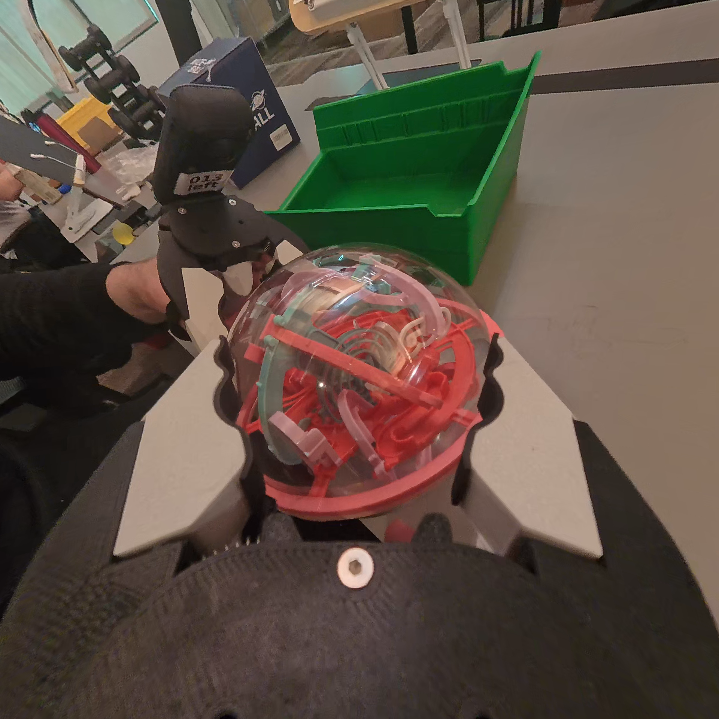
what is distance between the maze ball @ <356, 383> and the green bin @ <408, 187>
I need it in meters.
Straight line: 0.386 m.
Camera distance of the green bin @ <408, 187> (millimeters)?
The green bin @ <408, 187> sits about 421 mm away.
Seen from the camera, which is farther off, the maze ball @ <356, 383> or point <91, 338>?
Point <91, 338> is the more distant one.
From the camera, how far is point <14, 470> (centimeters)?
Looks like 28.2 cm.
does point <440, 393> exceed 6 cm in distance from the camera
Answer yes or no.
yes
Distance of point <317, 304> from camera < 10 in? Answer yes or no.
yes
